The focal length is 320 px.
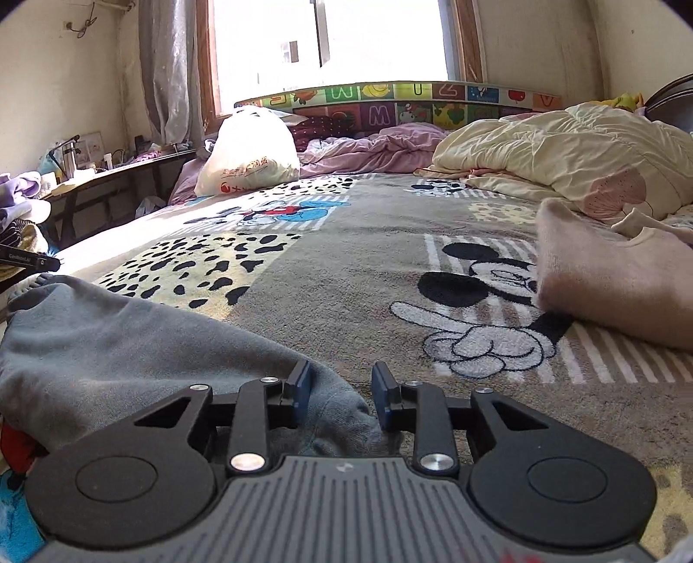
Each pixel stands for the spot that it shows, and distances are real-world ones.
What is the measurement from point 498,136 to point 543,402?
0.801 meters

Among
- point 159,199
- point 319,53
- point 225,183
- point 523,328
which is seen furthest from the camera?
point 159,199

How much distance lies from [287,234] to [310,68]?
4.850 ft

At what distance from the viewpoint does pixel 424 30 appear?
4.033 ft

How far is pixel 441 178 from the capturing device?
0.926 metres

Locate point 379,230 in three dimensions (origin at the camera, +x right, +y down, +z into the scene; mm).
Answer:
(55, -90, 465)

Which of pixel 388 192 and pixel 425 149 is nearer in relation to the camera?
pixel 388 192

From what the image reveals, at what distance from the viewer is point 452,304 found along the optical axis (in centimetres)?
26.6

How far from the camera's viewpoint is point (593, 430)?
12.8 cm

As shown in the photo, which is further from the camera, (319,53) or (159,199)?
(159,199)

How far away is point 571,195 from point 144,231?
971mm

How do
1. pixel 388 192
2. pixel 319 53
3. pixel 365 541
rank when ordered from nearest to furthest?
pixel 365 541 → pixel 388 192 → pixel 319 53

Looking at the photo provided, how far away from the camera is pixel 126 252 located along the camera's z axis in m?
0.528

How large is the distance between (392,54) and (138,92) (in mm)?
1664

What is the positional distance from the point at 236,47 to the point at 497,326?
2035mm

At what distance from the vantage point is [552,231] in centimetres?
29.6

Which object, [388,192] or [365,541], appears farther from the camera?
[388,192]

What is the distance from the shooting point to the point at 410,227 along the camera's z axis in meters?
0.465

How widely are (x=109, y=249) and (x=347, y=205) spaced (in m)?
0.536

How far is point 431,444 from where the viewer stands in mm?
63

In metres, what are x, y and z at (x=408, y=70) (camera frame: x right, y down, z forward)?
(0.344, -1.147, 1.356)

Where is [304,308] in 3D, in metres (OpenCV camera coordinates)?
(-0.032, 0.014, 0.282)

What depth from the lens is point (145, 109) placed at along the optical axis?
1.517 metres
